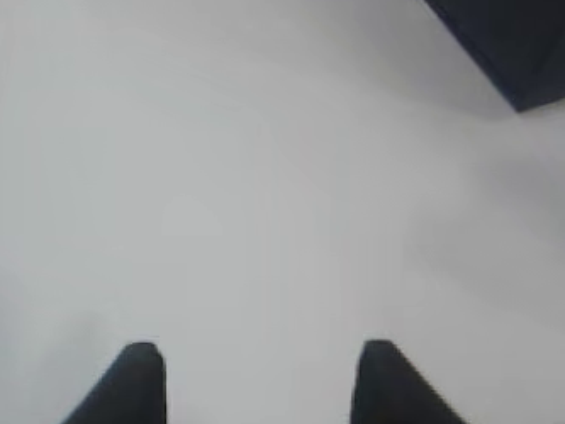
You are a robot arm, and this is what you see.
Prompt: Looking at this photo, what's the depth of the white table at (38, 141)?
Response: approx. 455 mm

Prompt: Looking at this photo, what's the depth of point (408, 145)?
Response: approx. 435 mm

Prompt: Looking at this photo, what's the depth of point (257, 109)?
Response: approx. 456 mm

Prompt: Looking at this photo, what's the depth of point (67, 236)?
Response: approx. 419 mm

Prompt: Looking at this photo, what's the depth of point (111, 148)?
Response: approx. 449 mm

Prompt: Looking at this photo, what's the depth of point (462, 43)?
Response: approx. 465 mm

